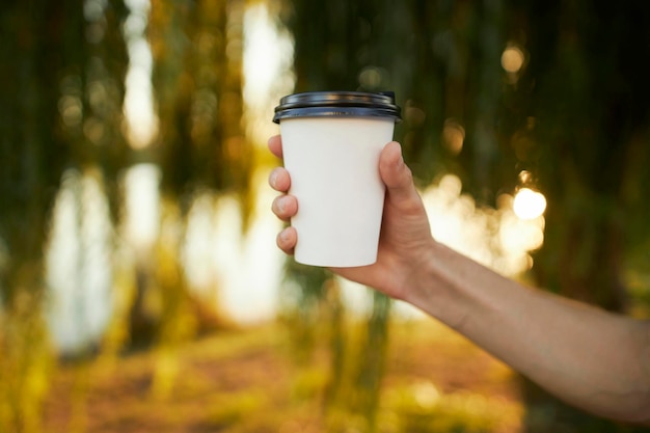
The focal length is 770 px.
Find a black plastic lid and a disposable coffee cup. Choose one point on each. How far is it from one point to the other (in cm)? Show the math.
Black plastic lid: pixel (337, 105), depth ≈ 50.3 cm
Disposable coffee cup: pixel (335, 172), depth ≈ 52.5 cm
Difference in the image plane ≈ 4.3 cm
Depth difference = 52.5 - 50.3 = 2.2 cm
Total distance = √(difference in the image plane² + depth difference²) = √(4.3² + 2.2²) = 4.8 cm
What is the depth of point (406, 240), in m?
0.60
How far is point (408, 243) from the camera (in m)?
0.60
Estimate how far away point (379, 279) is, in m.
0.61
